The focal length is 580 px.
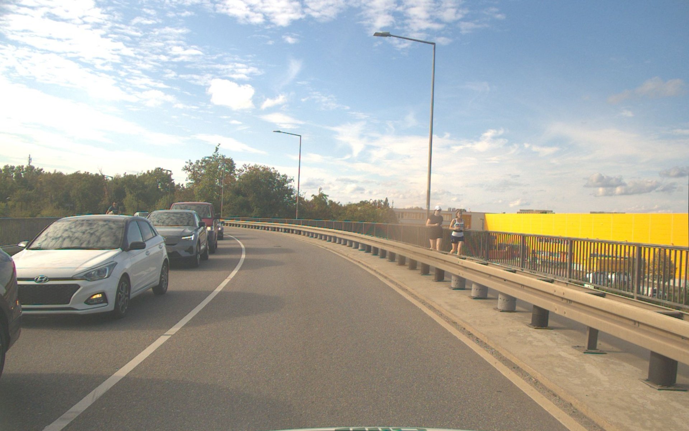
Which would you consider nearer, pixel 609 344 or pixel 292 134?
pixel 609 344

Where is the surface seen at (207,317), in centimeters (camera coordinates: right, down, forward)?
(-215, 151, 872)

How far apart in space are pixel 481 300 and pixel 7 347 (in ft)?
23.4

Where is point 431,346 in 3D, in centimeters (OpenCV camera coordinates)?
(96, 150, 682)

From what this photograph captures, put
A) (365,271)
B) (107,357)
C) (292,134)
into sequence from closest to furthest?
(107,357) < (365,271) < (292,134)

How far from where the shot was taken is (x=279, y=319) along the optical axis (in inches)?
339

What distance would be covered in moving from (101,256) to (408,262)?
10641 millimetres

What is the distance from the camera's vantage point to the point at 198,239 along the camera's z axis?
16.4 metres

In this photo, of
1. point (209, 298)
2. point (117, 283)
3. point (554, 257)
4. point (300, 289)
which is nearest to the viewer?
point (117, 283)

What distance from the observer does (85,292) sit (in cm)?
791

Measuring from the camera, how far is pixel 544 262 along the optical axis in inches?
546

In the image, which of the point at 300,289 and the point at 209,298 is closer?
the point at 209,298

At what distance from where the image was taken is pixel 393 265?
1640 centimetres

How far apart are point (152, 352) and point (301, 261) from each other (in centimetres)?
1255

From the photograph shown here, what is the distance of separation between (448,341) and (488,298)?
3.23m

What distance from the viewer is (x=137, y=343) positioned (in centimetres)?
700

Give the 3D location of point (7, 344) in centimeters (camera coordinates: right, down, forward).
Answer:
(-291, 107, 492)

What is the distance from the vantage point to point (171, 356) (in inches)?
249

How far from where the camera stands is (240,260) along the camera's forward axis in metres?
18.8

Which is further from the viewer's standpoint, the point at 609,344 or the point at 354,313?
the point at 354,313

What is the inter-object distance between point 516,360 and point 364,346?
5.81 feet

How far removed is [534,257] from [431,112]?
37.7ft

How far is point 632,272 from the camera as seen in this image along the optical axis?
10.3 m
